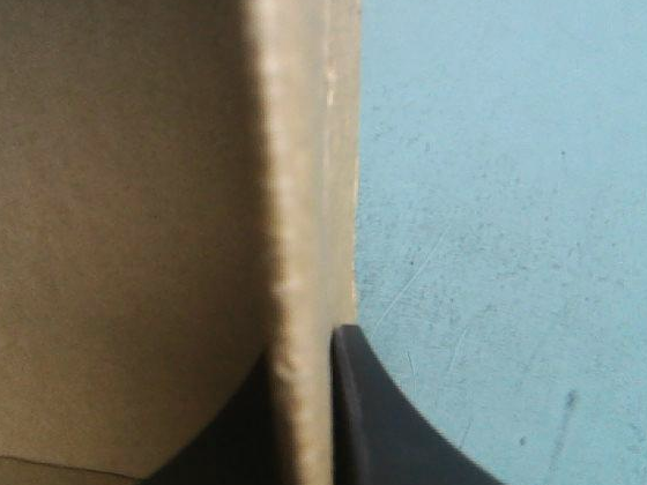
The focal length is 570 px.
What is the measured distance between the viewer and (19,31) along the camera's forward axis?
14.0cm

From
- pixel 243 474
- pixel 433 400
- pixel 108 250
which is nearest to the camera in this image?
pixel 243 474

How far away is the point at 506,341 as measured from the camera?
339mm

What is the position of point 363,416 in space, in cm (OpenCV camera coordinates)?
(0.6, 2.5, 8.5)

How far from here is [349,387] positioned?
0.093 m

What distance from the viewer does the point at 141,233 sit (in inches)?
6.02

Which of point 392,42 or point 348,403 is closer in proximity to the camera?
point 348,403

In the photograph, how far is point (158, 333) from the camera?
0.529 ft

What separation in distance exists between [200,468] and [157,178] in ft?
0.308

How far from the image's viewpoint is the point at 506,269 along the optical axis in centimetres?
34.3

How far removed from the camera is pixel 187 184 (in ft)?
0.489

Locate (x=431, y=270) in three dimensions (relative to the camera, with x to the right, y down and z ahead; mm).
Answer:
(63, 16, 338)

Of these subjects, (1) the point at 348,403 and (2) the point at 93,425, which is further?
(2) the point at 93,425

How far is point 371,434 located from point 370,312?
253 millimetres

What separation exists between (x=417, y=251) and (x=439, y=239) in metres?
0.015

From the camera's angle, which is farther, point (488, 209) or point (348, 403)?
point (488, 209)

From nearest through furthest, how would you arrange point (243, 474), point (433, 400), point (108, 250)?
point (243, 474), point (108, 250), point (433, 400)

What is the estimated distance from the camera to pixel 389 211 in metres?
0.338

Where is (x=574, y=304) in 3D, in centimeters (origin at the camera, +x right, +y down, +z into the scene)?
(14.8, 3.6, 34.5)

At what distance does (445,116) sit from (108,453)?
0.263 metres

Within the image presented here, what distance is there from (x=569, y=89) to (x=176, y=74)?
291 mm

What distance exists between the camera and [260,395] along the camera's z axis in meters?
0.090

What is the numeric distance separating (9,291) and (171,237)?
0.049m
